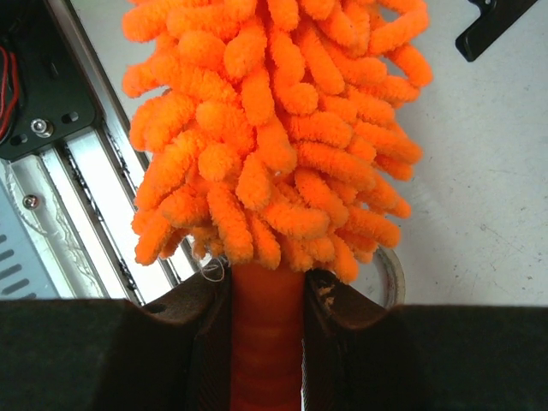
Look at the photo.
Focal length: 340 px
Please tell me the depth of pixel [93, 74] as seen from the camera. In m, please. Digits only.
0.233

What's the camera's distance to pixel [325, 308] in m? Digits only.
0.077

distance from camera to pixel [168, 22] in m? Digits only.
0.087

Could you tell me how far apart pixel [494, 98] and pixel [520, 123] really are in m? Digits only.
0.029

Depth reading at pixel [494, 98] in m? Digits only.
0.260

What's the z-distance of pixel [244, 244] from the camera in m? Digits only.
0.093

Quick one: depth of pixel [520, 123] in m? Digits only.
0.262

